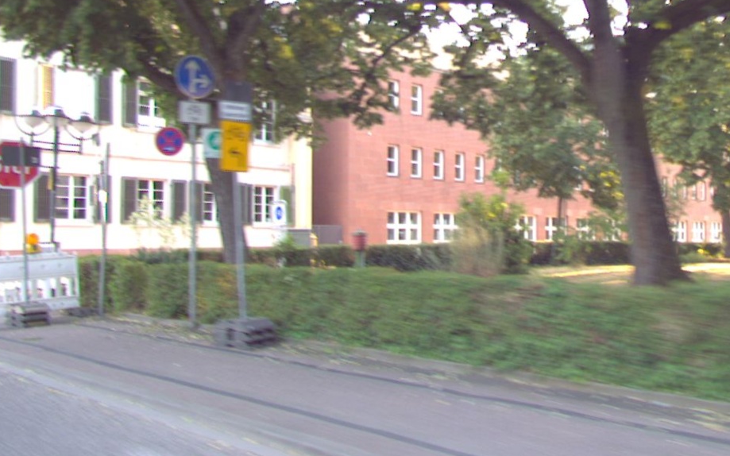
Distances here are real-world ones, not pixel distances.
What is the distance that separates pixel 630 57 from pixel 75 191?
21938mm

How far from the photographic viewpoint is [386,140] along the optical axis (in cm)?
3709

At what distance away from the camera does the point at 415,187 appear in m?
38.2

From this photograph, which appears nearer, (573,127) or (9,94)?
(573,127)

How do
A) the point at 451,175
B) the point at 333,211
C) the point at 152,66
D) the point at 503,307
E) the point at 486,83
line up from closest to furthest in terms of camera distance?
the point at 503,307 → the point at 152,66 → the point at 486,83 → the point at 333,211 → the point at 451,175

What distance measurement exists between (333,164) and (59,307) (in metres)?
22.3

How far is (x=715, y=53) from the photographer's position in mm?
14380

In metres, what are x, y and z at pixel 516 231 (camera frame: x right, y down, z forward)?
(3.68, 0.09, 18.88)

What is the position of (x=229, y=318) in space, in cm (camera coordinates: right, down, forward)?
(-183, 123, 1161)

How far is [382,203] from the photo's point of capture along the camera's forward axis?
36.9 meters

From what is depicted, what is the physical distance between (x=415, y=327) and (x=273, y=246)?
14.2 m

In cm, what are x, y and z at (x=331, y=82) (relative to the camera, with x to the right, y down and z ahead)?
(-66, -300, 1709)

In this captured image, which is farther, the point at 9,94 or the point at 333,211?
the point at 333,211

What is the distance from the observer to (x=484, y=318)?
8.15 metres

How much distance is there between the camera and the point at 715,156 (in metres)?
30.4

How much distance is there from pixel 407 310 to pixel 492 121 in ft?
36.5

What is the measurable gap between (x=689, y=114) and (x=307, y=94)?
24.3ft

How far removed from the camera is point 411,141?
125 feet

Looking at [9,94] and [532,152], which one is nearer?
[532,152]

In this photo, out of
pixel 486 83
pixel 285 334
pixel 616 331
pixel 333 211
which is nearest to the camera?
pixel 616 331

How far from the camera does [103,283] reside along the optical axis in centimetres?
1458

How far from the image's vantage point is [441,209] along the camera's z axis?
129 feet

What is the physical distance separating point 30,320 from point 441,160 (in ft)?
91.7
